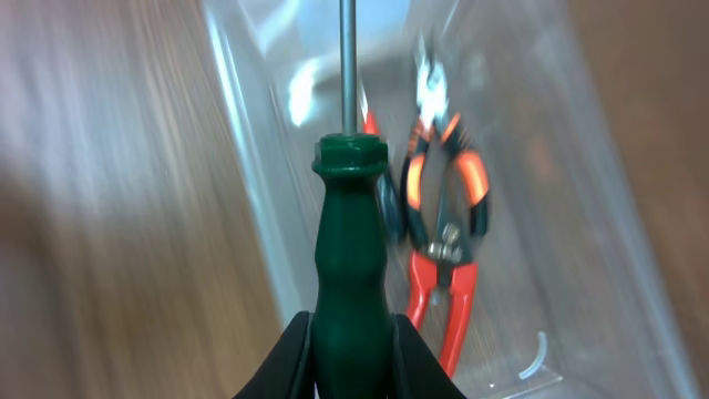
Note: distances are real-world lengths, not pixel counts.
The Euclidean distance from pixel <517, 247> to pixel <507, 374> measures 9.7 cm.
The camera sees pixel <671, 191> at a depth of 29.4 cm.
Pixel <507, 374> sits 27.5 cm from the camera.
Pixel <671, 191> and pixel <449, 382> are 34.3 cm apart.
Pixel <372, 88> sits 30.1 cm from the camera.
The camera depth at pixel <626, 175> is 29.5 cm.
